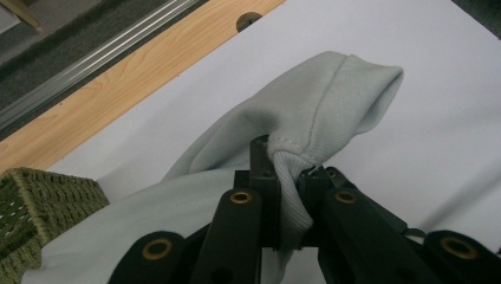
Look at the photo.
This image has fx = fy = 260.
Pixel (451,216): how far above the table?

0 millimetres.

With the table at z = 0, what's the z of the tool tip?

227 millimetres.

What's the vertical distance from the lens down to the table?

337 millimetres.

